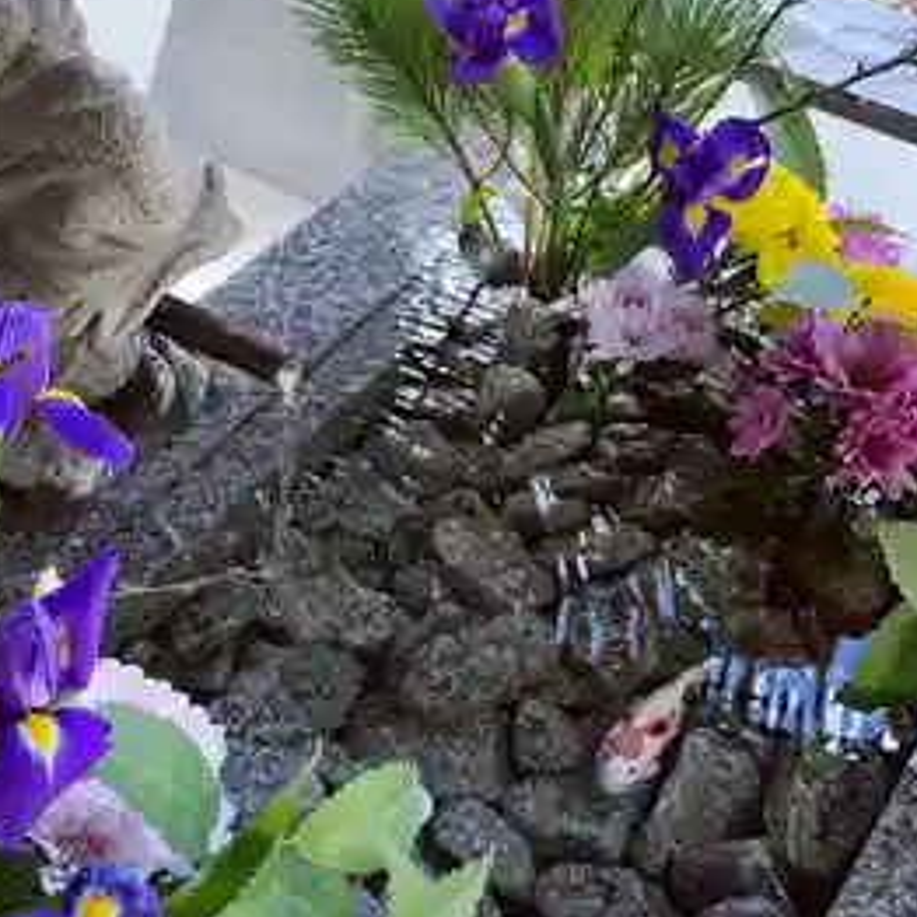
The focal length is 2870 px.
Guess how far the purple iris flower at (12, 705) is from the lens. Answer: 83.8 centimetres
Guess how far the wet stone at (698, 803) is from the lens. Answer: 130.3 centimetres
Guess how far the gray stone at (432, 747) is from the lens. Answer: 132.1 centimetres
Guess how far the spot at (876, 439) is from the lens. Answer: 129.4 centimetres
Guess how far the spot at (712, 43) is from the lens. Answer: 141.9 centimetres
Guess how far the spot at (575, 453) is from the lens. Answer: 145.2 centimetres
